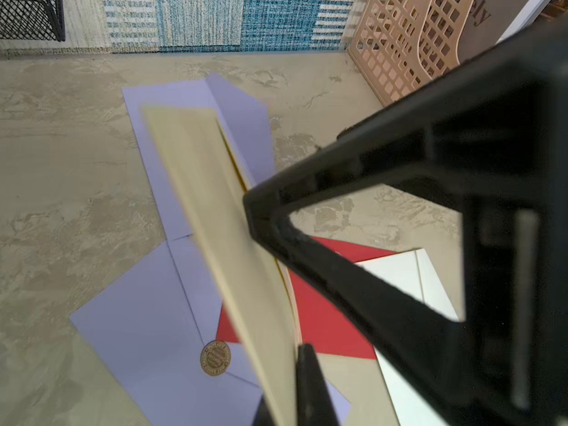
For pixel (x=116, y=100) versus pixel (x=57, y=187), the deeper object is pixel (x=116, y=100).
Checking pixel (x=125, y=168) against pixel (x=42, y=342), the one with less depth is pixel (x=42, y=342).
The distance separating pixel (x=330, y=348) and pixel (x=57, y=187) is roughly 11.8 inches.
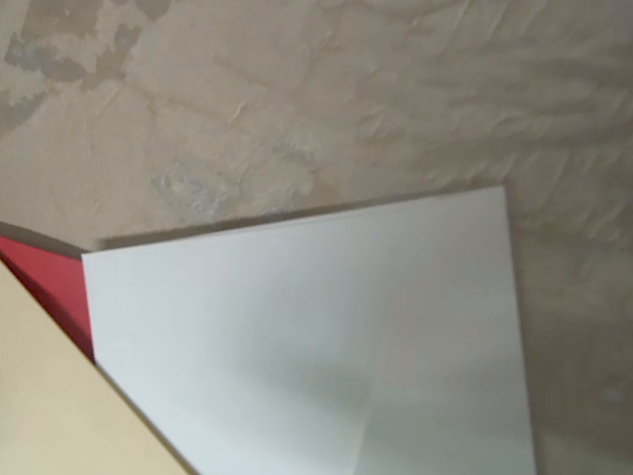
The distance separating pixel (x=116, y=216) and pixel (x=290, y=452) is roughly 3.1 inches.
